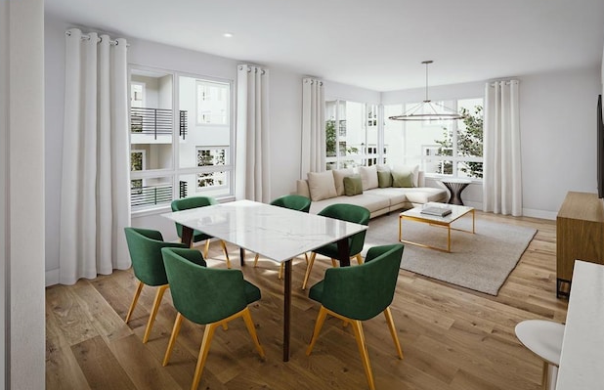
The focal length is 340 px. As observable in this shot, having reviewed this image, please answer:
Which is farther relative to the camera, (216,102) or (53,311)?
(216,102)

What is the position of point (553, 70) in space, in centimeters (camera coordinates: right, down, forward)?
(422, -208, 565)

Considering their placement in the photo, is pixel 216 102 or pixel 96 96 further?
pixel 216 102

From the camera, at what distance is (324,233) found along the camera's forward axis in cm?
257

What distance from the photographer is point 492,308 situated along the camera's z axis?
2.93 meters

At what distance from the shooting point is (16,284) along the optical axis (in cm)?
131

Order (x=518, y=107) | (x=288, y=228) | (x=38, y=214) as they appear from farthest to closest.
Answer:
(x=518, y=107) > (x=288, y=228) > (x=38, y=214)

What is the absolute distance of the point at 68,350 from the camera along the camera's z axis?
7.75ft

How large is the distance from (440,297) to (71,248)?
3.65 metres

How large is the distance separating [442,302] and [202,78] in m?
4.04

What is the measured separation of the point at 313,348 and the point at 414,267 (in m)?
1.92

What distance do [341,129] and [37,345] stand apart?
6.45 m

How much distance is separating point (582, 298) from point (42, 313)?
2156mm

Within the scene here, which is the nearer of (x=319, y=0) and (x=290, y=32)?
(x=319, y=0)

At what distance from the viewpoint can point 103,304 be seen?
3038 millimetres

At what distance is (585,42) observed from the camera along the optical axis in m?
4.04

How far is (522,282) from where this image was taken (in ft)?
11.3

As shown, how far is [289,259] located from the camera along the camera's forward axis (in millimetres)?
2066

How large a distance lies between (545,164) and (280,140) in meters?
4.80

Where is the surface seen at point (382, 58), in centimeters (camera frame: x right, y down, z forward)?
(115, -195, 482)

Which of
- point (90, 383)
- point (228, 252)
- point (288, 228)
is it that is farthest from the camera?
point (228, 252)

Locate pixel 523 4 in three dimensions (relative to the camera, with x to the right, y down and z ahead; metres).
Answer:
(1.93, -1.66, 2.93)

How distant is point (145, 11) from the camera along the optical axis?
124 inches
